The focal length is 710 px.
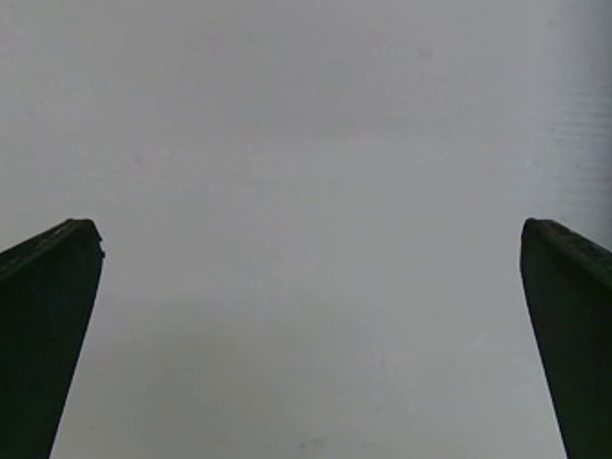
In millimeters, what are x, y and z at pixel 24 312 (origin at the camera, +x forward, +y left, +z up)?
(120, 46, -13)

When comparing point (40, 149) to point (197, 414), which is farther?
point (40, 149)

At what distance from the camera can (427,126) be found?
0.332 m

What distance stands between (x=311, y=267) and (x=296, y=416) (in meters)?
0.070

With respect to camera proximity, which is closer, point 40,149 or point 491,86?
point 491,86

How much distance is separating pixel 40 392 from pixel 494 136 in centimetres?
24.8

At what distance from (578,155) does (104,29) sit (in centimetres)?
25.1

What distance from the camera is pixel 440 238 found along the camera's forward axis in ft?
1.084

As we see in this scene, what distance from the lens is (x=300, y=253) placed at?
34.7 centimetres

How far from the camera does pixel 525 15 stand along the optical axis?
12.65 inches

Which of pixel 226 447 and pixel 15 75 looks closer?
pixel 226 447

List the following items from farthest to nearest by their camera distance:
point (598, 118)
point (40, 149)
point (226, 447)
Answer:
point (40, 149)
point (226, 447)
point (598, 118)

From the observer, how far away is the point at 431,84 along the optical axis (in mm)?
332

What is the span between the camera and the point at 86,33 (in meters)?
0.380

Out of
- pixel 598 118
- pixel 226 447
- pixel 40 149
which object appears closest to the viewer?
pixel 598 118

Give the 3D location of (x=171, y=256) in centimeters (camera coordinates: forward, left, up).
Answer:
(36.4, 6.7, -1.3)

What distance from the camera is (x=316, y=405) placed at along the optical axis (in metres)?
0.344

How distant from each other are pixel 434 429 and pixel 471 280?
0.069 metres

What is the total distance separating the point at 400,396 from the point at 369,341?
1.11 inches

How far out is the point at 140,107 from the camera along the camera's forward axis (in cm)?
37.0

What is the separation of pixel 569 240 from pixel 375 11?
0.241 m

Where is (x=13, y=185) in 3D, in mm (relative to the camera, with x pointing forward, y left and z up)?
(389, 158, 24)

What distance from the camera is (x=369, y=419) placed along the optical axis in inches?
13.31
